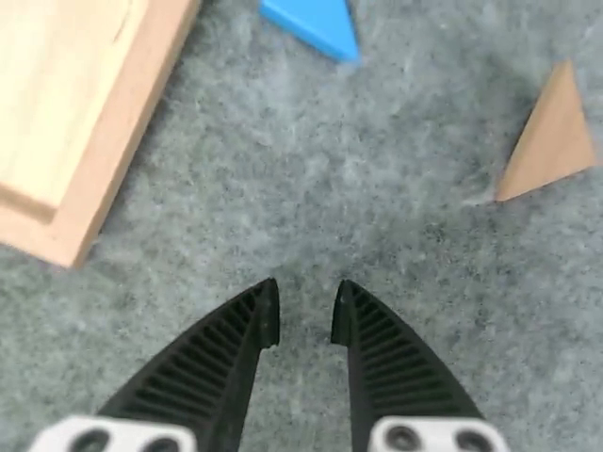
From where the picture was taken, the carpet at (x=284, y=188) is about 13.6 centimeters away.
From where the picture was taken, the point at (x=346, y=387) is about 14.3 centimeters away.
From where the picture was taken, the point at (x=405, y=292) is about 14.4 centimeters away.
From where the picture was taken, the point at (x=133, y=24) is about 12.5 centimeters away.
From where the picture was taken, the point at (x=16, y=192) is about 12.3 centimeters away.
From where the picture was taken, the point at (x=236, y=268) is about 13.6 centimeters away.
